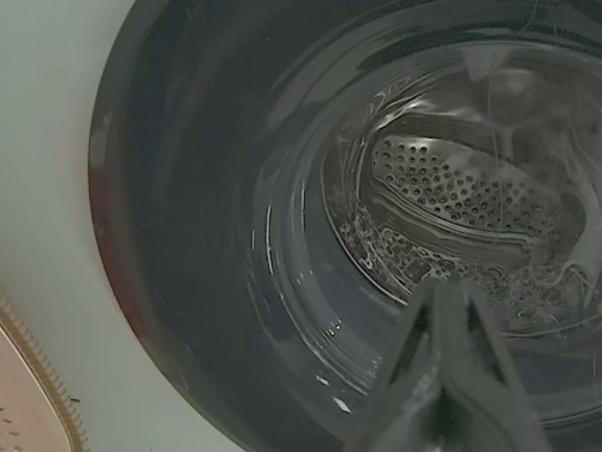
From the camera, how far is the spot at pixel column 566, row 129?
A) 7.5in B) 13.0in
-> B
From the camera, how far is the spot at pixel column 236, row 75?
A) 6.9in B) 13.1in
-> B
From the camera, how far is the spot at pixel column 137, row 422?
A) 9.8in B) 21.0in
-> B
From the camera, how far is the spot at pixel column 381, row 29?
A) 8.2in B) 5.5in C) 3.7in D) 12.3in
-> D
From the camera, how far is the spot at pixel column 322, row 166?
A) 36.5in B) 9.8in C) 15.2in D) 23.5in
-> C
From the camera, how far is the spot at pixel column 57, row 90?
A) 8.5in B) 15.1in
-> B
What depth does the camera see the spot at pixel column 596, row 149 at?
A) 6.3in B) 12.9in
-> B
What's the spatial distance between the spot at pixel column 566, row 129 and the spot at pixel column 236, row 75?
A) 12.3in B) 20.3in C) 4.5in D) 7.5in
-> D
